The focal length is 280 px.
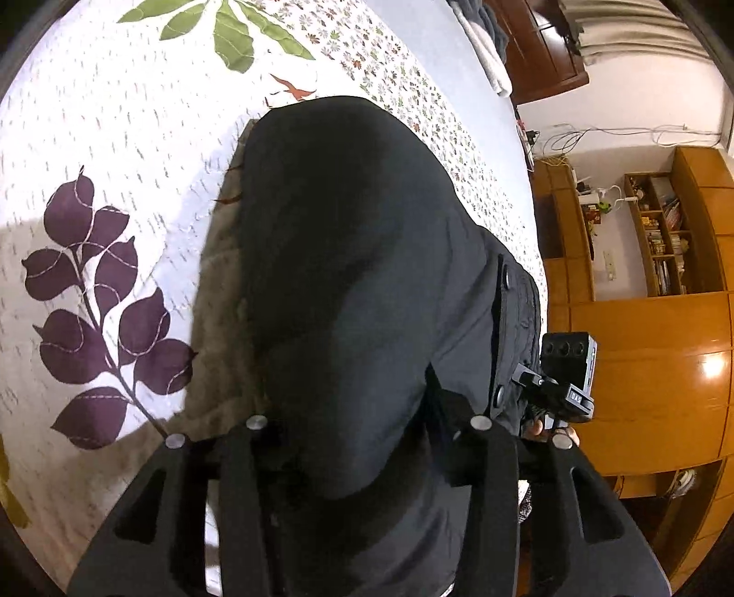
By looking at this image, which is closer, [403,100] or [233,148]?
[233,148]

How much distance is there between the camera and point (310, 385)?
0.274ft

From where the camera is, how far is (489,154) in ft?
1.48

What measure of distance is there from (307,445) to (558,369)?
1.199 feet

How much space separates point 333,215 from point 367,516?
0.10 m

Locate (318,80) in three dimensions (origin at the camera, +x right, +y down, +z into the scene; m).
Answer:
(-0.032, -0.142, 0.138)

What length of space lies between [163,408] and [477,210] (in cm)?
39.0

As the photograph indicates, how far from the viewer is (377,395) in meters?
0.09

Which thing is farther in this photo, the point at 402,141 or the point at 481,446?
the point at 402,141

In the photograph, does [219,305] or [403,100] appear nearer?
[219,305]

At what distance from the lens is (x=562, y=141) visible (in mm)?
1495

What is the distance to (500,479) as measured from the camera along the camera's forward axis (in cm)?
5.5

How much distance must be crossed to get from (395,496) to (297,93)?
7.82 inches

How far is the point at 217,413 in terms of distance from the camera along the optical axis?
3.57 inches

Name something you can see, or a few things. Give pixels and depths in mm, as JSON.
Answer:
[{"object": "black fleece-lined fabric pants", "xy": [357, 294], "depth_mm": 88}]

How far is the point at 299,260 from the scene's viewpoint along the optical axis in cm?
9.3

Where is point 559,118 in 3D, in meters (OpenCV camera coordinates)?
(1.319, -1.262, 1.295)

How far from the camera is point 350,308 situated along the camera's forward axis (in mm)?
86
